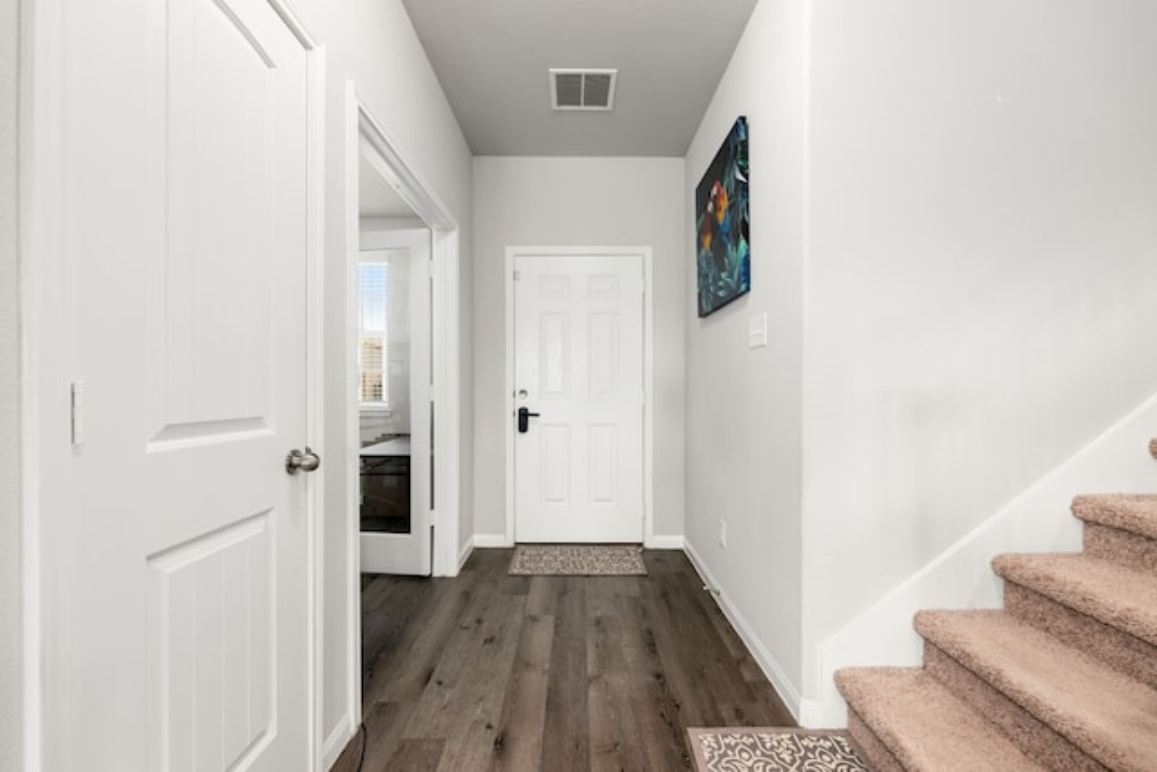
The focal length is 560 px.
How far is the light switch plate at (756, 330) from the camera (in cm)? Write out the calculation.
Edges: (757, 313), (757, 347)
Physical span ≈ 13.4 cm
Apparent span = 347 − 313 = 34 px
Distance = focal length × physical span ÷ apparent span = 560 × 13.4 ÷ 34 = 220.7 cm
